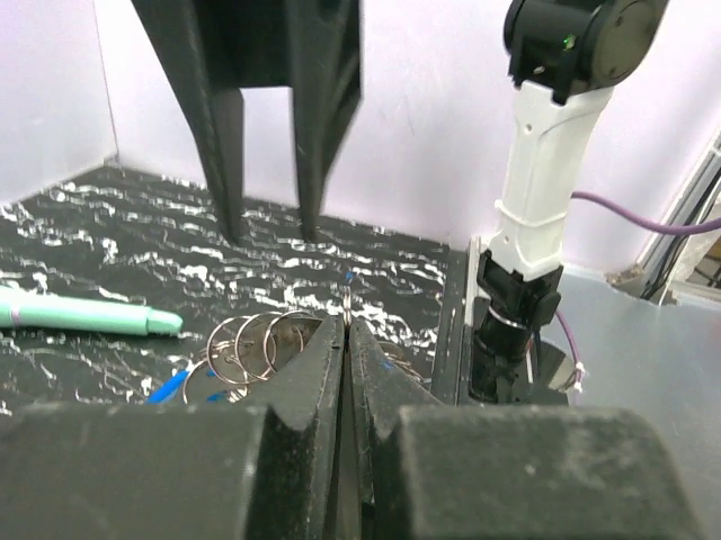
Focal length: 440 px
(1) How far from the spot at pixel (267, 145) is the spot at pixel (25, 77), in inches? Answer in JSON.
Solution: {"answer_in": 15.3}
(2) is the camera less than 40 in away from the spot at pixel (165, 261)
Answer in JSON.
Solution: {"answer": true}
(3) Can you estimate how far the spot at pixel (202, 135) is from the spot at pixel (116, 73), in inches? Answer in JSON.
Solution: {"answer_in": 33.2}
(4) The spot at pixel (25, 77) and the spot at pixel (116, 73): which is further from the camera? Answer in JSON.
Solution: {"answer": "spot at pixel (116, 73)"}
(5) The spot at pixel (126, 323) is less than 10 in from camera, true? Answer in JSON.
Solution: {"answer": false}
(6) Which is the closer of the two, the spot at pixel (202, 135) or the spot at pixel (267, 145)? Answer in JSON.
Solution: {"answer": "spot at pixel (202, 135)"}
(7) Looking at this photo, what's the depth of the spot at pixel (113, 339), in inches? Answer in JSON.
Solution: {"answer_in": 19.7}
